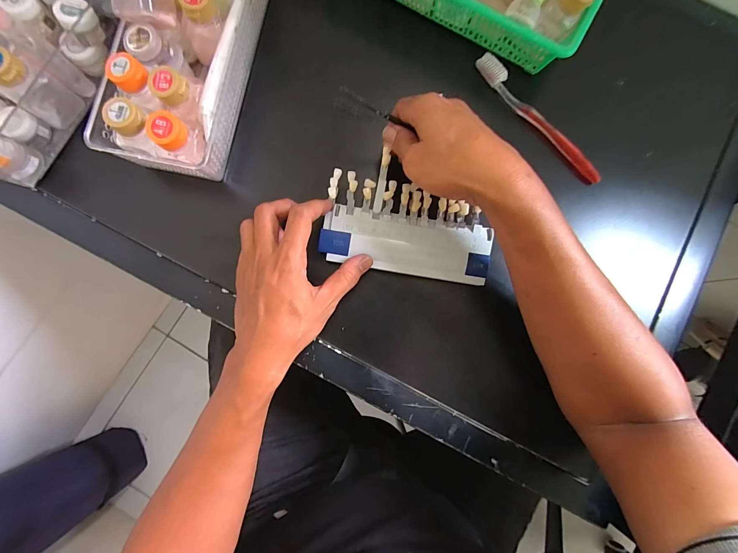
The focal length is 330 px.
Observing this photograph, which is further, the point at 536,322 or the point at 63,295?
the point at 63,295

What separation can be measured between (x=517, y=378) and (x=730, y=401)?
17.7 centimetres

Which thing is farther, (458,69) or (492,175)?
(458,69)

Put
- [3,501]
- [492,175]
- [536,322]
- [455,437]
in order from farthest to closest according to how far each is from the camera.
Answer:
[3,501] > [455,437] > [536,322] > [492,175]

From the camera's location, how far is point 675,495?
211 millimetres

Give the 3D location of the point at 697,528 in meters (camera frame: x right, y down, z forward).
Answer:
(0.190, 0.146, 0.193)

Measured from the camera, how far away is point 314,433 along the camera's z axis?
0.447 metres

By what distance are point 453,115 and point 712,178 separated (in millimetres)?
338

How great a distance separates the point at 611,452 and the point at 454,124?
290mm

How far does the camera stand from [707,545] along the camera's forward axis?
185mm

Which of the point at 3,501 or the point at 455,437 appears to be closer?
the point at 455,437

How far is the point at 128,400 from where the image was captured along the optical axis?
1002 millimetres

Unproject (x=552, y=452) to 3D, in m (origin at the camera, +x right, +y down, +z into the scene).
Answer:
(0.194, 0.186, 0.351)

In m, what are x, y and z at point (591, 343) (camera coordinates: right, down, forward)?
(0.173, 0.052, 0.258)

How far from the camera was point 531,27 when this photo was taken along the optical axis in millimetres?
330

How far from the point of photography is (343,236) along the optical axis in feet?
1.123

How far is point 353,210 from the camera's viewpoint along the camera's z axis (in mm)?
344

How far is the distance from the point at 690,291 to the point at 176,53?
0.588m

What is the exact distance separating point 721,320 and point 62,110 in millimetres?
736

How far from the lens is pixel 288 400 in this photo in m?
0.448

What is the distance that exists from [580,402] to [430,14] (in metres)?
0.430

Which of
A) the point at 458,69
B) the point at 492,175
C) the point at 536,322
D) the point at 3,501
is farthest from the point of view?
the point at 3,501

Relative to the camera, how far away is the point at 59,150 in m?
0.360
